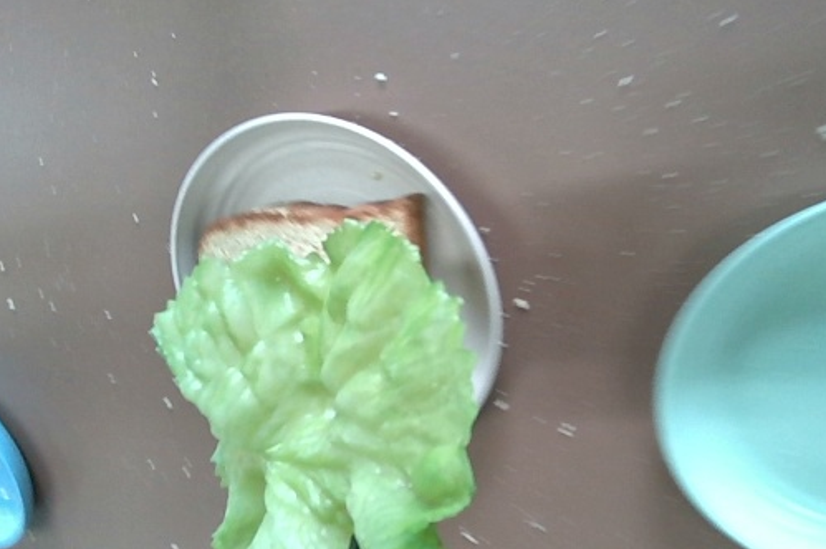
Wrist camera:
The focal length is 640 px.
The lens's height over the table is 29.8 cm.
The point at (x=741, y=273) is 2.4 cm above the table.
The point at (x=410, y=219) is 2.2 cm above the table.
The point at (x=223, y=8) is 0.0 cm above the table.
